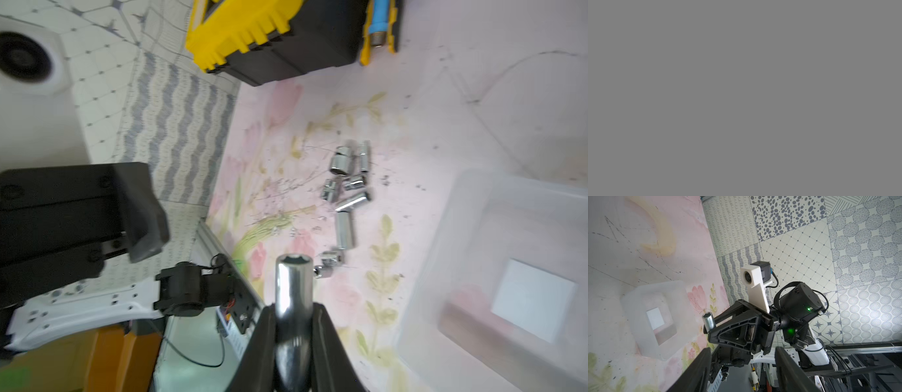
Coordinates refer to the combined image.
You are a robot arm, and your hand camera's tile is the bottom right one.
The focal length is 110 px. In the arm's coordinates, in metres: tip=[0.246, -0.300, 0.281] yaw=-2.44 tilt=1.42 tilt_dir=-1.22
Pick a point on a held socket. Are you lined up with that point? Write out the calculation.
Held socket: at (709, 321)
Where the gripper would land if lowered vertically: (591, 372)
Gap right in the picture ≈ 0.015 m
Gap up in the picture ≈ 0.047 m
Picture right, in the arm's axes = (cos(yaw), sin(yaw)) = (cos(-2.44), sin(-2.44)) = (-0.764, -0.645)
Picture up, in the arm's axes = (-sin(yaw), cos(yaw)) = (0.645, -0.764)
Move = gap right × picture right + gap up × picture up = 0.015 × (-0.764, -0.645) + 0.047 × (0.645, -0.764) = (0.019, -0.046) m
Goal = tip + move = (0.246, -0.300) + (0.019, -0.046) = (0.265, -0.346) m
Distance to move = √(0.019² + (-0.046)²) = 0.050 m
Lined up (within 0.02 m)? 0.050 ≥ 0.02, so no
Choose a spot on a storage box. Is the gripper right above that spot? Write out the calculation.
Storage box: at (637, 325)
Where the gripper would land if lowered vertically: (591, 372)
Gap right in the picture ≈ 0.007 m
Gap up in the picture ≈ 0.072 m
Picture right, in the arm's axes = (cos(yaw), sin(yaw)) = (cos(-2.44), sin(-2.44)) = (-0.764, -0.645)
Picture up, in the arm's axes = (-sin(yaw), cos(yaw)) = (0.645, -0.764)
Move = gap right × picture right + gap up × picture up = 0.007 × (-0.764, -0.645) + 0.072 × (0.645, -0.764) = (0.041, -0.060) m
Goal = tip + move = (0.246, -0.300) + (0.041, -0.060) = (0.287, -0.360) m
Distance to move = √(0.041² + (-0.060)²) = 0.073 m
Lined up (within 0.02 m)? 0.073 ≥ 0.02, so no
